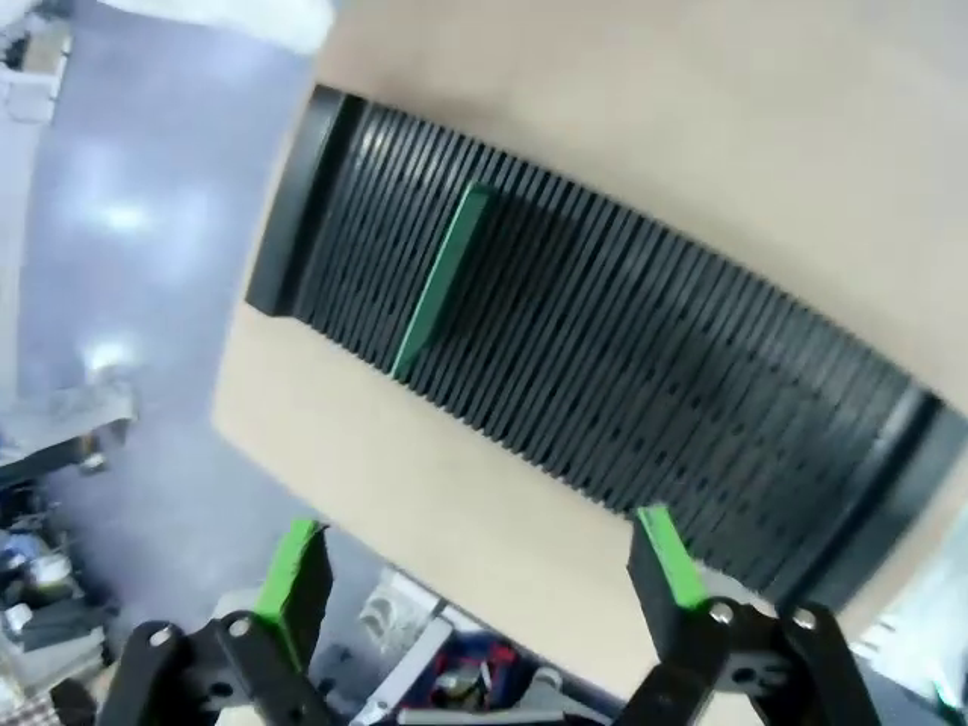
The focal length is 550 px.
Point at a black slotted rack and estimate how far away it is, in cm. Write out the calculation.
Position in the image: (610, 348)
Edge pixels: (514, 452), (647, 217)
Apparent size = sqrt((647 - 514)^2 + (452 - 217)^2) = 270 px
True size: about 17.4 cm
Depth = focal length * true size / apparent size = 550 * 17.4 / 270 = 35.4 cm
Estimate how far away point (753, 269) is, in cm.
30.6
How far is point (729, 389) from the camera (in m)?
0.306
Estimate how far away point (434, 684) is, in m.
1.259
